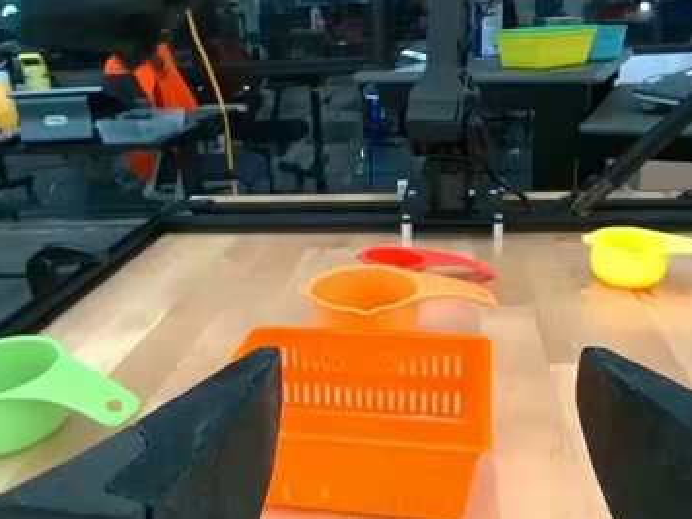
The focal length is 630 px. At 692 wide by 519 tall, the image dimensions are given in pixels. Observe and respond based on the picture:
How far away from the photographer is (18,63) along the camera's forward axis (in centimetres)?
220.6

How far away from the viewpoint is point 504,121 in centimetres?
105.2

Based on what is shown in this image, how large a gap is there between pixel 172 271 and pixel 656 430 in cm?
64.7

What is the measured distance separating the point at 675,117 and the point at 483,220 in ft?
0.78

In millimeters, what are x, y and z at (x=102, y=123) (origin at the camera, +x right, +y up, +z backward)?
(-765, 428, -2003)

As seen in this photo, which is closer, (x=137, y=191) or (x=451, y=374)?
(x=451, y=374)

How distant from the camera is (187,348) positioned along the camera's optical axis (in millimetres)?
519

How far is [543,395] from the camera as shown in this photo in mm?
424

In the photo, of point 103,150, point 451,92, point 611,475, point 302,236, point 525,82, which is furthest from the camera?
point 103,150

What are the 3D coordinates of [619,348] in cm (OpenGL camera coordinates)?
(21.1, -6.9, -47.7)

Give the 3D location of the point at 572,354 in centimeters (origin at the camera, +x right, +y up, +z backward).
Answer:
(17.3, -7.2, -47.2)

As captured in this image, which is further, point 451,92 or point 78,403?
point 451,92

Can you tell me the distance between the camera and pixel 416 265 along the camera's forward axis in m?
0.60

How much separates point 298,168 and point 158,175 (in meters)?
1.03

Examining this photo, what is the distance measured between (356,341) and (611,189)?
1.500ft

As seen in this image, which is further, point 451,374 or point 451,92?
point 451,92

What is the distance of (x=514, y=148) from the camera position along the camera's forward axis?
42.48 inches

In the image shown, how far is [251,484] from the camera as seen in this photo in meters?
0.09

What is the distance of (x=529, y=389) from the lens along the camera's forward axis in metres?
0.43

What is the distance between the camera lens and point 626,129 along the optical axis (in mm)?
1010

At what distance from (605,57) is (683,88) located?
0.17 metres

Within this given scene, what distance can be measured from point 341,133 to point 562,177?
2409mm

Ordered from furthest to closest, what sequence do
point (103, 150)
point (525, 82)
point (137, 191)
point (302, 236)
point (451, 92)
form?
point (137, 191)
point (103, 150)
point (525, 82)
point (302, 236)
point (451, 92)
